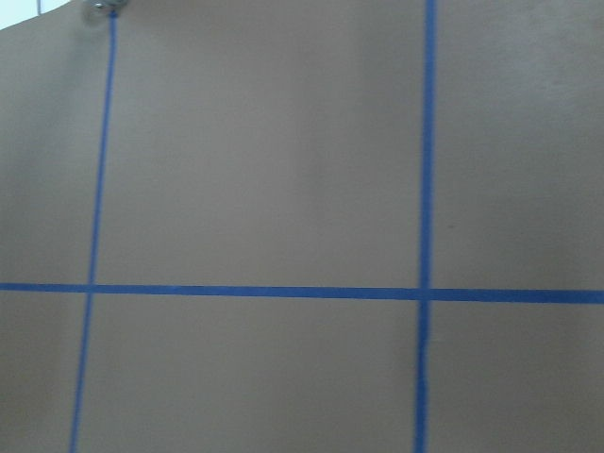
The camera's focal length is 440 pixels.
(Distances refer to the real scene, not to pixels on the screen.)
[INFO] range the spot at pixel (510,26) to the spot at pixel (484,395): 29.2 cm
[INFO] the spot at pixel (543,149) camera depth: 33.3 cm
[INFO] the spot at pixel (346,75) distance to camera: 39.4 cm
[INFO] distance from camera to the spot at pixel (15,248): 49.4 cm
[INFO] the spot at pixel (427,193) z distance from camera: 35.5 cm
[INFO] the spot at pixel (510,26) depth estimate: 35.4 cm
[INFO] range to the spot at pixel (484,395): 32.0 cm
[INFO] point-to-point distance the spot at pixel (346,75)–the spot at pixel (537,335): 26.4 cm
